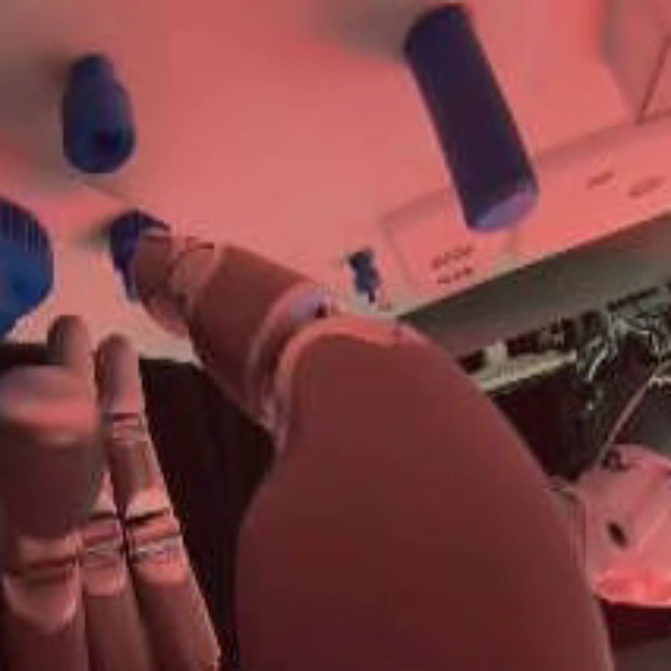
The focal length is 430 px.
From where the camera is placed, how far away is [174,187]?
118 millimetres

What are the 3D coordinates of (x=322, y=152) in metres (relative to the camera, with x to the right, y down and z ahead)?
(-0.003, -0.044, 0.127)

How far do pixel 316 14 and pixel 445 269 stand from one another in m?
0.19

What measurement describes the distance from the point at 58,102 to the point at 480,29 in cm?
9.6

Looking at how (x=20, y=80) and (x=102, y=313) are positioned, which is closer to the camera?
(x=20, y=80)

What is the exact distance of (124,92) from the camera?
2.61 inches

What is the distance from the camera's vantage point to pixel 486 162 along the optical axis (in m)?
0.08

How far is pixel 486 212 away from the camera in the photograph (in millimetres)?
83

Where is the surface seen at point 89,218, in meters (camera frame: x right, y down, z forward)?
(-0.076, -0.033, 0.120)

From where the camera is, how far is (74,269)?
0.461 ft

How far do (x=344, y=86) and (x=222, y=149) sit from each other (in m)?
0.04

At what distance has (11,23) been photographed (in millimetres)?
51

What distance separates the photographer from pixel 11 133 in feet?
0.23

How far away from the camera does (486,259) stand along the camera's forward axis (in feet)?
0.89

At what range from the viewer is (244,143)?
0.11 metres

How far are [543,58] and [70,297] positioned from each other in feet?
0.60

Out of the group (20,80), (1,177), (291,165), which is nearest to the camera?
(20,80)

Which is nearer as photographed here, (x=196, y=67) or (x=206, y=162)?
(x=196, y=67)

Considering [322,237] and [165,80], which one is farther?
[322,237]

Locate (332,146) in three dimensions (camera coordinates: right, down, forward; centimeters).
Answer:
(0.0, -4.5, 12.5)

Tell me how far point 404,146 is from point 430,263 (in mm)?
110

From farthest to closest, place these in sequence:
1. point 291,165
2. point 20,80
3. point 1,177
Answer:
point 291,165 → point 1,177 → point 20,80
